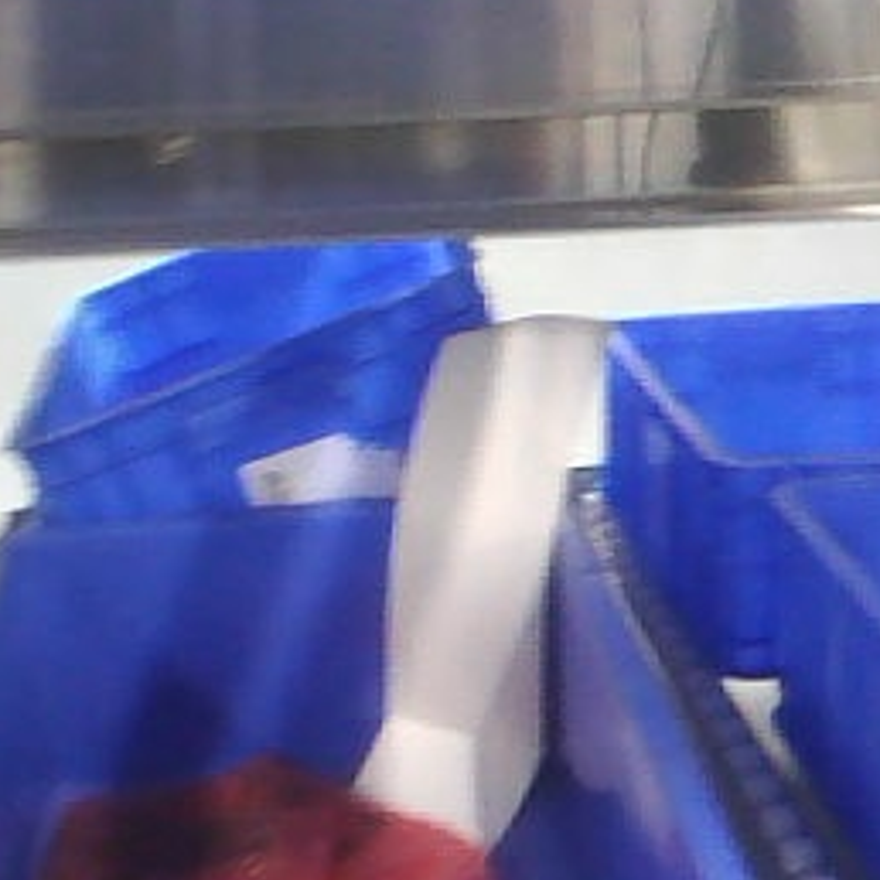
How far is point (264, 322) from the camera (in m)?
1.470
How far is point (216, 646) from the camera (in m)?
1.050
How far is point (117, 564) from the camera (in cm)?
103.1
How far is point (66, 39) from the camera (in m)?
0.417
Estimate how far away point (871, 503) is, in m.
1.092
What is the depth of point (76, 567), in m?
1.032
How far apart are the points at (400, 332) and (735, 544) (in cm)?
29.9
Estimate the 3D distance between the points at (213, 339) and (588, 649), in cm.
58.3
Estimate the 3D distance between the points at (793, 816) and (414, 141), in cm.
70.2
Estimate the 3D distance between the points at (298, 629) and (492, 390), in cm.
19.3
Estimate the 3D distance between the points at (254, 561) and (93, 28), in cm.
64.9
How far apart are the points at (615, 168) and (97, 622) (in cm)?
65.7
